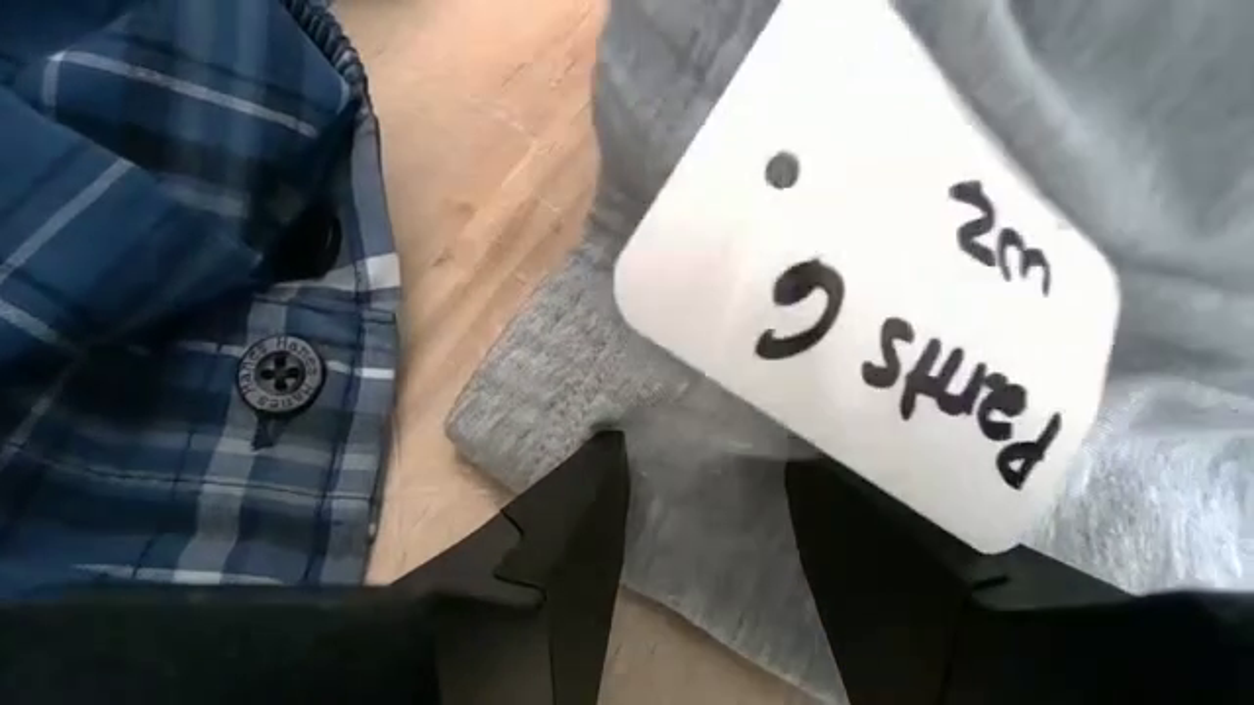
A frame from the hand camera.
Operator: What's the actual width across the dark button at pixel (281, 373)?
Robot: About 1.3 centimeters
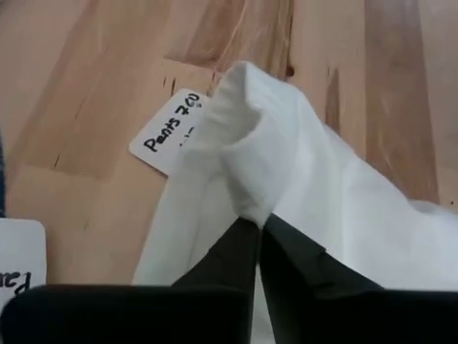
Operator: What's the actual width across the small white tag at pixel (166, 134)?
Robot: About 2.2 centimeters
